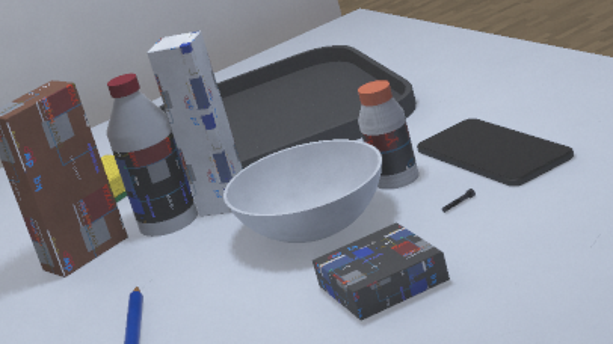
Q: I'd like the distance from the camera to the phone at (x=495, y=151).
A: approx. 1.16m
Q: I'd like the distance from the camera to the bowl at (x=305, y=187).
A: approx. 1.17m
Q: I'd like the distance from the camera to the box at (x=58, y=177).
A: approx. 1.14m
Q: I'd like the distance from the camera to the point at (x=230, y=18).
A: approx. 1.71m
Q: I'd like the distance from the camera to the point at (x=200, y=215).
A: approx. 1.21m
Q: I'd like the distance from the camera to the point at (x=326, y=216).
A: approx. 1.05m
